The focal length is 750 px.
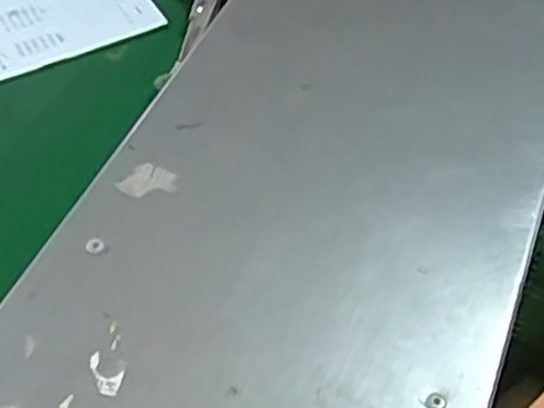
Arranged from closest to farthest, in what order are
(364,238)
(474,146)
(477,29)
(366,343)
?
(366,343) < (364,238) < (474,146) < (477,29)

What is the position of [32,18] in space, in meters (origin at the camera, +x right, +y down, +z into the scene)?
(-0.174, -0.135, 0.547)

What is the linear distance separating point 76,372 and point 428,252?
190 millimetres

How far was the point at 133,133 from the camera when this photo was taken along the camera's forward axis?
1.458 feet

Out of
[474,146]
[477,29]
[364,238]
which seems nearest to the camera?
[364,238]

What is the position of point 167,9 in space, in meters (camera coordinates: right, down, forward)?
(-0.077, -0.144, 0.556)

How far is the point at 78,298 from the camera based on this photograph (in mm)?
379

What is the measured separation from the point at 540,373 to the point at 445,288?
2.279 feet

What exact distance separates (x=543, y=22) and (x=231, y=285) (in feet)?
0.98

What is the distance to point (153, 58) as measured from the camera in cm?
52.4

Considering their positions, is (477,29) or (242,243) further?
(477,29)

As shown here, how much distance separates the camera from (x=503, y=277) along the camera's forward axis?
0.39m

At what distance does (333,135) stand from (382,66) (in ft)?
0.23

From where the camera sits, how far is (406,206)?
1.391 ft

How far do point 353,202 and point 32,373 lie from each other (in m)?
0.19

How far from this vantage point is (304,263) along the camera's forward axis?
39.3cm

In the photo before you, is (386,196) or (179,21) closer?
(386,196)

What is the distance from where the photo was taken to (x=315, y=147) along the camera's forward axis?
0.44m

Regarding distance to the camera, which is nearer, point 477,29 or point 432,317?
point 432,317

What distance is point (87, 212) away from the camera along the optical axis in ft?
1.35

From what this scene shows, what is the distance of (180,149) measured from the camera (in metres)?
0.44

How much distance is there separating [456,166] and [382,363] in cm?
14.0

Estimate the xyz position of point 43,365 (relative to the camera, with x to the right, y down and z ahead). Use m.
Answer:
(-0.109, 0.077, 0.357)
